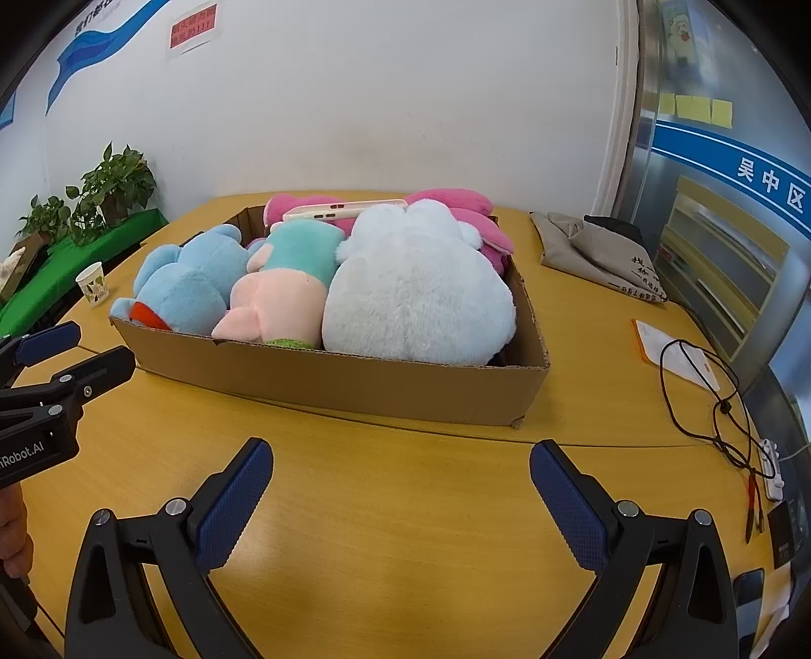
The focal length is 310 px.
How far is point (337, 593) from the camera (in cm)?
16.0
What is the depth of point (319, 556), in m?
0.180
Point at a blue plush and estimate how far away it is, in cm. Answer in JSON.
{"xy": [188, 284], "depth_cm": 25.9}
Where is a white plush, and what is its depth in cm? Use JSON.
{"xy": [416, 299], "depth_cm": 20.6}
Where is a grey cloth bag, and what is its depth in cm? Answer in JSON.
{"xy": [603, 254], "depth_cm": 52.5}
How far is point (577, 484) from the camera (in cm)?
7.4
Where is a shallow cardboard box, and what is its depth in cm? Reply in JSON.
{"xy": [355, 380], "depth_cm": 23.8}
